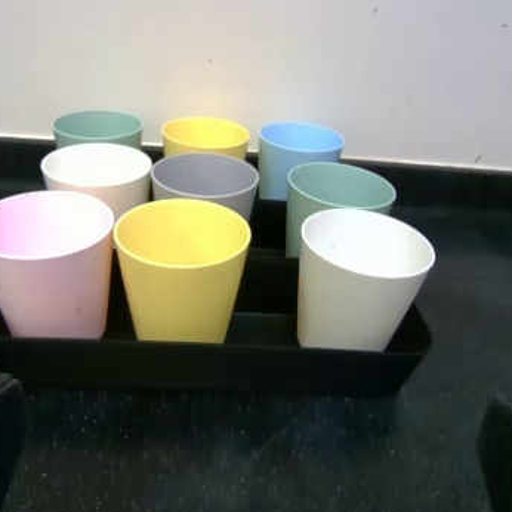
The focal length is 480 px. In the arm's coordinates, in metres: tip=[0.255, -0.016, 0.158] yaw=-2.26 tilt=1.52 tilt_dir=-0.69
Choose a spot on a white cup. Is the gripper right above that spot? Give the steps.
White cup: pixel (363, 277)
Spot straight below the gripper: below the picture
Offset right in the picture: about 0.062 m
Offset up in the picture: about 0.146 m
Picture right, in the arm's axes = (cos(yaw), sin(yaw)) = (cos(-2.26), sin(-2.26)) = (-0.636, -0.772)
Picture up, in the arm's axes = (-sin(yaw), cos(yaw)) = (0.772, -0.636)
Move = offset right * picture right + offset up * picture up = 0.062 * (-0.636, -0.772) + 0.146 * (0.772, -0.636) = (0.073, -0.141) m
New position = tip + move = (0.255, -0.016) + (0.073, -0.141) = (0.328, -0.157) m
Distance to move = sqrt(0.073^2 + (-0.141)^2) = 0.159 m
Lined up (within 0.02 m)? 0.159 >= 0.02, so no
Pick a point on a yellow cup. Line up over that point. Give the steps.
Yellow cup: pixel (184, 270)
Spot straight below the gripper: below the picture
Offset right in the picture: about -0.027 m
Offset up in the picture: about 0.135 m
Picture right, in the arm's axes = (cos(yaw), sin(yaw)) = (cos(-2.26), sin(-2.26)) = (-0.636, -0.772)
Picture up, in the arm's axes = (-sin(yaw), cos(yaw)) = (0.772, -0.636)
Move = offset right * picture right + offset up * picture up = -0.027 * (-0.636, -0.772) + 0.135 * (0.772, -0.636) = (0.121, -0.065) m
New position = tip + move = (0.255, -0.016) + (0.121, -0.065) = (0.376, -0.081) m
Distance to move = sqrt(0.121^2 + (-0.065)^2) = 0.137 m
Lined up already (within 0.02 m)? 0.137 >= 0.02, so no
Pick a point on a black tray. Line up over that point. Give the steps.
Black tray: pixel (207, 363)
Spot straight below the gripper: below the picture
Offset right in the picture: about -0.011 m
Offset up in the picture: about 0.137 m
Picture right, in the arm's axes = (cos(yaw), sin(yaw)) = (cos(-2.26), sin(-2.26)) = (-0.636, -0.772)
Picture up, in the arm's axes = (-sin(yaw), cos(yaw)) = (0.772, -0.636)
Move = offset right * picture right + offset up * picture up = -0.011 * (-0.636, -0.772) + 0.137 * (0.772, -0.636) = (0.113, -0.079) m
New position = tip + move = (0.255, -0.016) + (0.113, -0.079) = (0.368, -0.095) m
Distance to move = sqrt(0.113^2 + (-0.079)^2) = 0.138 m
Lined up already (within 0.02 m)? 0.138 >= 0.02, so no
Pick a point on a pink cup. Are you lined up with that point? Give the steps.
Pink cup: pixel (42, 265)
Spot straight below the gripper: below the picture
Offset right in the picture: about -0.096 m
Offset up in the picture: about 0.132 m
Picture right, in the arm's axes = (cos(yaw), sin(yaw)) = (cos(-2.26), sin(-2.26)) = (-0.636, -0.772)
Picture up, in the arm's axes = (-sin(yaw), cos(yaw)) = (0.772, -0.636)
Move = offset right * picture right + offset up * picture up = -0.096 * (-0.636, -0.772) + 0.132 * (0.772, -0.636) = (0.163, -0.010) m
New position = tip + move = (0.255, -0.016) + (0.163, -0.010) = (0.418, -0.026) m
Distance to move = sqrt(0.163^2 + (-0.010)^2) = 0.163 m
Lined up (within 0.02 m)? 0.163 >= 0.02, so no
